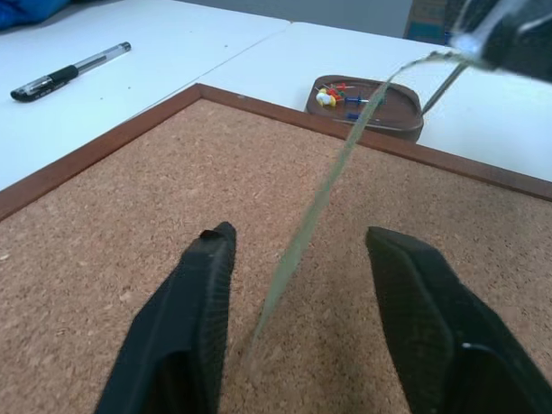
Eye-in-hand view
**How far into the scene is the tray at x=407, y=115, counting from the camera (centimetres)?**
27.0 centimetres from the camera.

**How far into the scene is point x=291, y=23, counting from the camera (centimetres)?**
49.8 centimetres from the camera.

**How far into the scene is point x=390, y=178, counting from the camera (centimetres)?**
20.3 centimetres from the camera.

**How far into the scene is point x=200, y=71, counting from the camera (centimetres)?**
33.9 centimetres from the camera.

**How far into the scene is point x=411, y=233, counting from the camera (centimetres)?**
16.9 centimetres from the camera.

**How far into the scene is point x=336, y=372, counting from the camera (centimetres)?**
11.6 centimetres from the camera.

